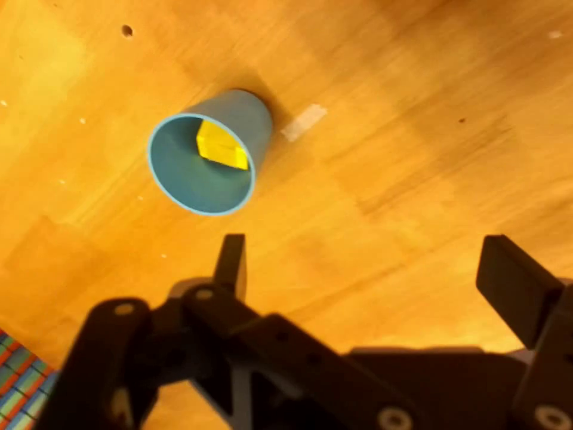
Let me know the depth of the light-blue cup. In cm, please.
33.2
So is pixel (98, 408) further from the camera than 10 centimeters, would you say?
No.
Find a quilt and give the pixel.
Not in the image.
What depth would a depth sensor at the camera report for the yellow block? In cm, please.
34.8
